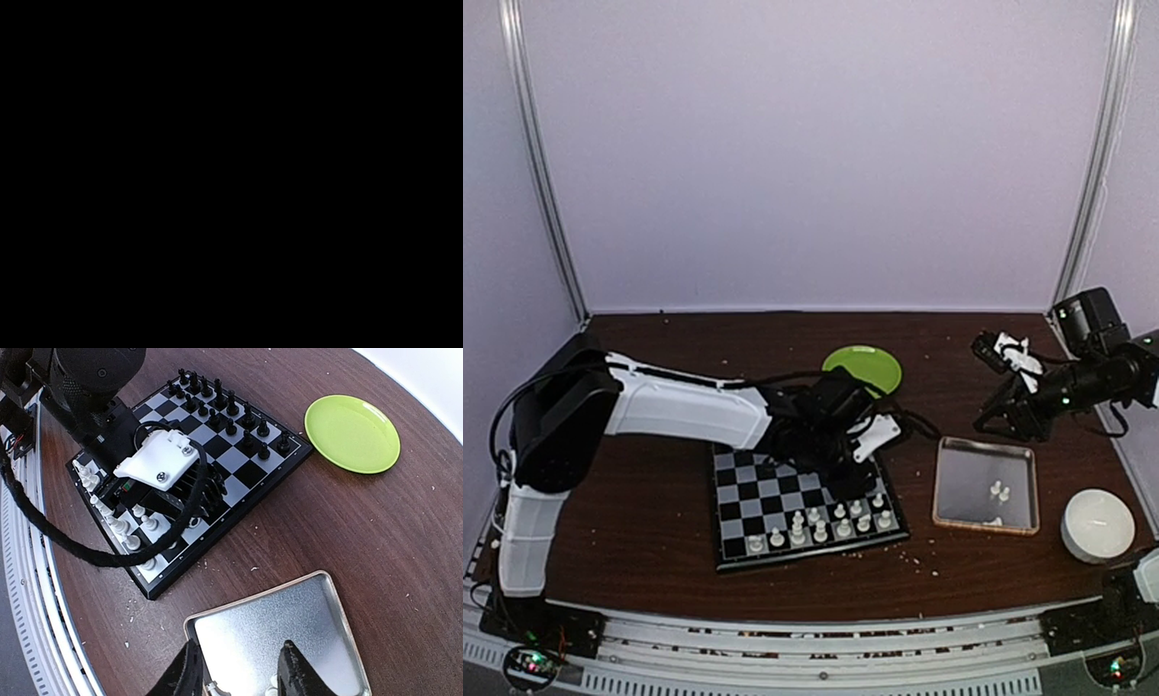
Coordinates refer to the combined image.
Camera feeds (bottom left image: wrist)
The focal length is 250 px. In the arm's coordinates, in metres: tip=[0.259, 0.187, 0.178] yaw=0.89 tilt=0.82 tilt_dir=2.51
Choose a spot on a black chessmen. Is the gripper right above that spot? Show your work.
Black chessmen: at (220, 401)
Where the gripper would land: (248, 633)
Error right in the picture ≈ -0.030 m
Error up in the picture ≈ 0.317 m
Picture right, in the arm's axes = (cos(yaw), sin(yaw)) = (cos(0.89), sin(0.89)) = (0.629, 0.777)
Picture up, in the arm's axes = (-sin(yaw), cos(yaw)) = (-0.777, 0.629)
Move = error right × picture right + error up × picture up = -0.030 × (0.629, 0.777) + 0.317 × (-0.777, 0.629) = (-0.265, 0.176) m
Target = tip + move = (0.259, 0.187) + (-0.265, 0.176) = (-0.006, 0.363) m
Length of the move = √((-0.265)² + 0.176²) = 0.318 m
Lined up (within 0.02 m)? 0.318 ≥ 0.02, so no
